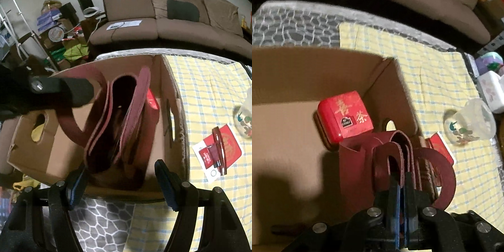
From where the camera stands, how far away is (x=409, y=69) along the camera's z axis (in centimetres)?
47.8

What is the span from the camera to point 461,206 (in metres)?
0.388

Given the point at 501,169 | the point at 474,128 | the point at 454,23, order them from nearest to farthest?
1. the point at 474,128
2. the point at 501,169
3. the point at 454,23

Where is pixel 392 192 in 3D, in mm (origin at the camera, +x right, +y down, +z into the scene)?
(7, 37, 93)

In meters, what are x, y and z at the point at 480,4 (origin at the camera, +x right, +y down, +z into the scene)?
(0.978, -1.261, 1.223)

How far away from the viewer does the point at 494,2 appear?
138.1 cm

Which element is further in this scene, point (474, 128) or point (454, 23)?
point (454, 23)

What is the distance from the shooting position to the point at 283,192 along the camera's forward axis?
242 millimetres

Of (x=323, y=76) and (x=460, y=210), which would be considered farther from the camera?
(x=460, y=210)

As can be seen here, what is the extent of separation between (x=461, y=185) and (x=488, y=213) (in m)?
0.175

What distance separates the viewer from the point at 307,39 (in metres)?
0.368

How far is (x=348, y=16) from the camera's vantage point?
458mm

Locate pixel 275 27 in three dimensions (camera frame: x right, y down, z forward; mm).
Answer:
(-269, -249, 336)

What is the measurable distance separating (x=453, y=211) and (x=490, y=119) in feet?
0.864

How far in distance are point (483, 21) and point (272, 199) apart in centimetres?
188.9

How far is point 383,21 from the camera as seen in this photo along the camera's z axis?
52.2 cm

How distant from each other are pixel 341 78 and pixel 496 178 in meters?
0.585

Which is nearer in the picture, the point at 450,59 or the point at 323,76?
the point at 323,76

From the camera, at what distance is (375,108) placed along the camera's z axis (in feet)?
1.030

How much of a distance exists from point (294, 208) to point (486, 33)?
169.2 centimetres

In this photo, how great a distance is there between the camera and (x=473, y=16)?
1.167 metres

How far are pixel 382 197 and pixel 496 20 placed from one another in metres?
1.823

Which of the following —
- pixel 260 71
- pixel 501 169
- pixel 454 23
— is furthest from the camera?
pixel 454 23
